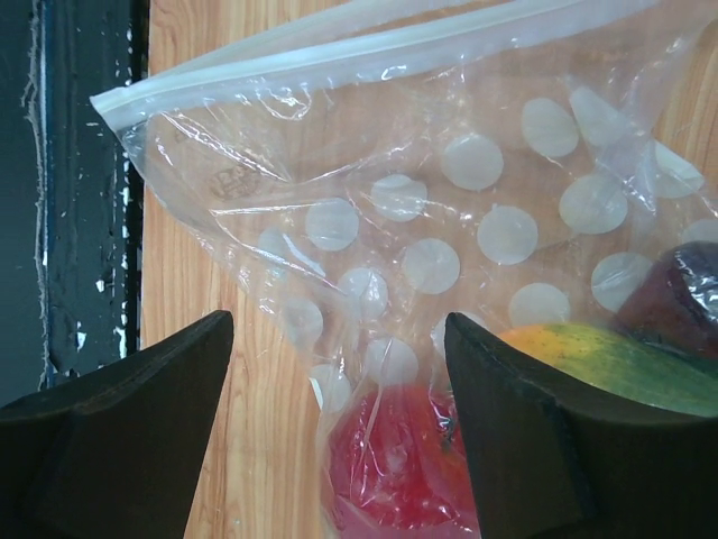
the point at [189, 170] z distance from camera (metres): 0.264
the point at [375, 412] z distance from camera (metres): 0.195
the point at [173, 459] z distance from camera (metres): 0.103
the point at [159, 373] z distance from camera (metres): 0.095
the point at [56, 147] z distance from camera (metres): 0.286
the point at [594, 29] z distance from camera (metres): 0.201
